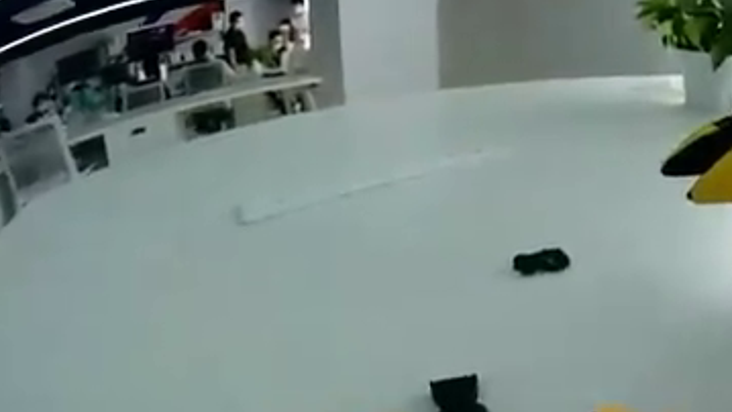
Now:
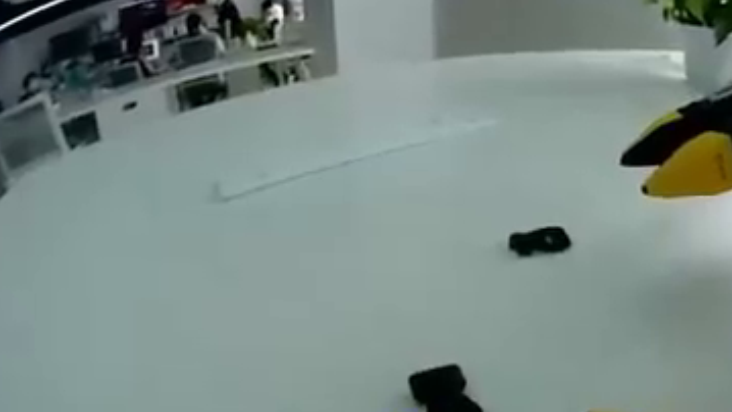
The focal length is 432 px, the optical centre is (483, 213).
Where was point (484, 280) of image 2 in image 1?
[490, 299]
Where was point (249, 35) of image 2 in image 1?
[256, 63]
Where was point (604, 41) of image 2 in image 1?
[607, 68]
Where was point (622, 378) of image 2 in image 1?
[626, 386]
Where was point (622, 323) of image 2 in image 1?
[625, 336]
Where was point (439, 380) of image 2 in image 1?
[458, 388]
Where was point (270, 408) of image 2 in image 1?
out of view
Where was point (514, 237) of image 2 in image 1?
[518, 258]
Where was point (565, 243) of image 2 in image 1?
[565, 263]
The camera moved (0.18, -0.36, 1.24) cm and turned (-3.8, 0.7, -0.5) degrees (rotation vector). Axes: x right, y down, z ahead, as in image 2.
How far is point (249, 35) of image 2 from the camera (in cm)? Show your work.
In image 1: (256, 63)
Lens distortion: too large to triangulate
Depth: about 374.7 cm
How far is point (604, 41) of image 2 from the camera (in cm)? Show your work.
In image 1: (607, 68)
Lens distortion: too large to triangulate
Depth: about 229.2 cm
